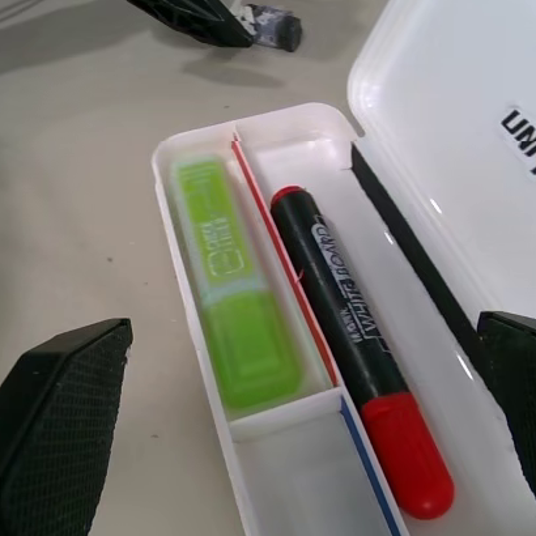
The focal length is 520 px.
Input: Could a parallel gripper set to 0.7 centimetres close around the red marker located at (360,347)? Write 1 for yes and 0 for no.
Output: 0
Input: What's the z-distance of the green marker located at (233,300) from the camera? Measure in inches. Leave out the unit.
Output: 7.2
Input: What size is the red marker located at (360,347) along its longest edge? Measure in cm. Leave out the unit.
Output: 12.8
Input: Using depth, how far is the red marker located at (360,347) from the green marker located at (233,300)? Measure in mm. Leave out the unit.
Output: 47
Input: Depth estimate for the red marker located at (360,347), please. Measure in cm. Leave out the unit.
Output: 16.7
